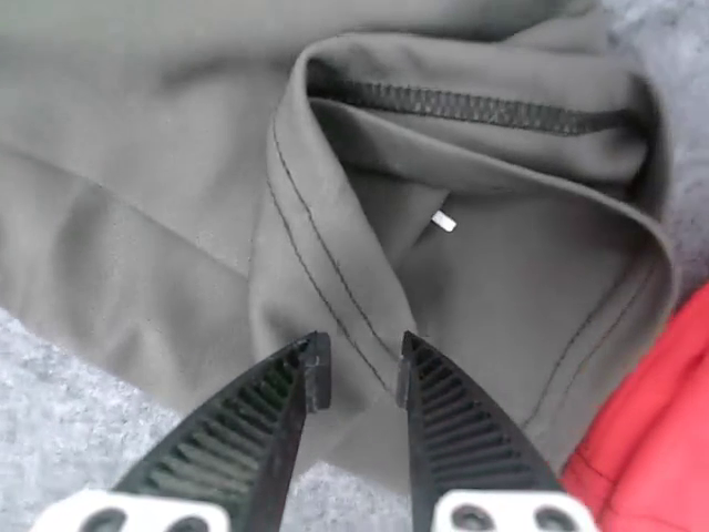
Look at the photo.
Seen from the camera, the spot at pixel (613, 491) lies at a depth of 16 cm.
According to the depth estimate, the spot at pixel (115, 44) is 13 cm from the camera.
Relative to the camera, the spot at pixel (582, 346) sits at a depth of 15 cm.
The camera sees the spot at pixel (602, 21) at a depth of 14 cm.
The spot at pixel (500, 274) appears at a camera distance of 15 cm.
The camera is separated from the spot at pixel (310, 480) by 18 cm.
